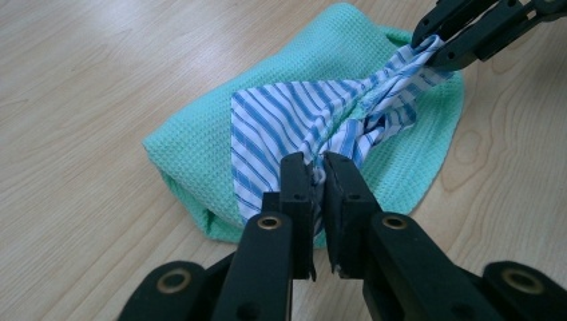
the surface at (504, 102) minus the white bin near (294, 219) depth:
Can't see any white bin.
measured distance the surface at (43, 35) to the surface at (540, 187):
389 mm.
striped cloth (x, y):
(294, 123)
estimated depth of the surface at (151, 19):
260 mm.
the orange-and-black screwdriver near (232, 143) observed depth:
Can't see any orange-and-black screwdriver.
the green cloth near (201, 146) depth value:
137 mm.
